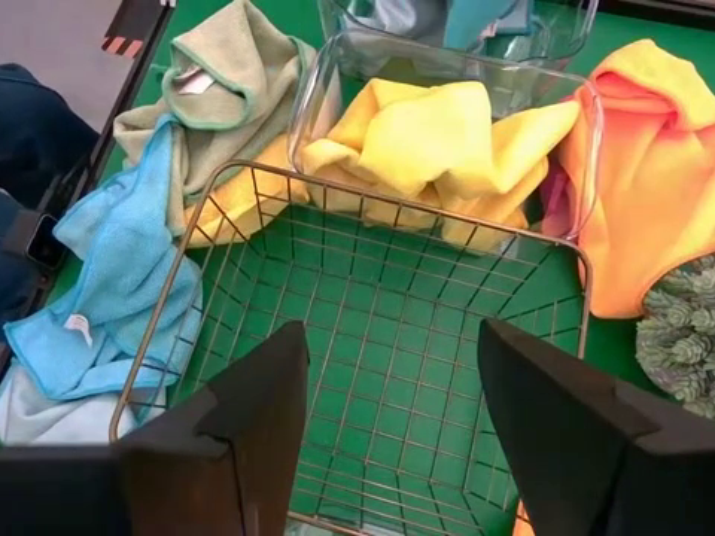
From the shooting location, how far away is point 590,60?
54.7 centimetres

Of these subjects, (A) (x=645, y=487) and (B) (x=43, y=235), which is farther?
(B) (x=43, y=235)

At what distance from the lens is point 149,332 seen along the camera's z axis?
1.033ft

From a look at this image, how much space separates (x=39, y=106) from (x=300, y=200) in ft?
1.64

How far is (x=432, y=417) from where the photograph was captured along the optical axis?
16.70 inches

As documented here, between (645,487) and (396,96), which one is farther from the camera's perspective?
(396,96)

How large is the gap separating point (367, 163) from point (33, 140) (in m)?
0.58

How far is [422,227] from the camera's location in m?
0.45

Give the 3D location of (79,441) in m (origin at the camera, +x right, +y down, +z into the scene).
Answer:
(-0.218, 0.136, 0.370)

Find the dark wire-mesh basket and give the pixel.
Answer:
(376, 322)

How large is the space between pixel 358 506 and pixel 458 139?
30.6 centimetres

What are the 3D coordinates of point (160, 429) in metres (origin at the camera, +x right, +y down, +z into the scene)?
(-0.025, 0.020, 0.060)

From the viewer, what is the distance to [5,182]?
708 mm

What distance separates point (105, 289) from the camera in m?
0.39

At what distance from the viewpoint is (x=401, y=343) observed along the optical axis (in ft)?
1.46

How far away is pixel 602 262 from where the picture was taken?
0.44 m

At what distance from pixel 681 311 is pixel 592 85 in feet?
0.66
